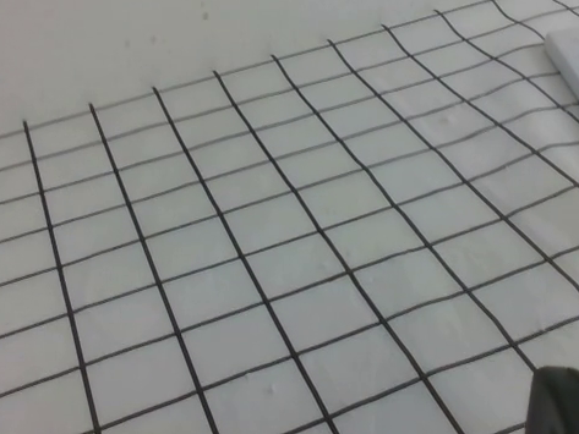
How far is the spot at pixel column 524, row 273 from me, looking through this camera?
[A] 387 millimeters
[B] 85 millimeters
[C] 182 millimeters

A

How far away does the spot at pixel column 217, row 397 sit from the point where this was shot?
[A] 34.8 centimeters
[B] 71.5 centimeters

A

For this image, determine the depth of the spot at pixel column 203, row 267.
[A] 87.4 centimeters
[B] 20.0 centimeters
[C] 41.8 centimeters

C

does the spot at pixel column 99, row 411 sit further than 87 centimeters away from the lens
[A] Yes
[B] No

B

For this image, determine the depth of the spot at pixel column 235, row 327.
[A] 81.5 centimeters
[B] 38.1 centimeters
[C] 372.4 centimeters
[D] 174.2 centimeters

B

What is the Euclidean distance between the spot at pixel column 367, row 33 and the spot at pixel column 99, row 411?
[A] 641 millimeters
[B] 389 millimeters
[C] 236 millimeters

B

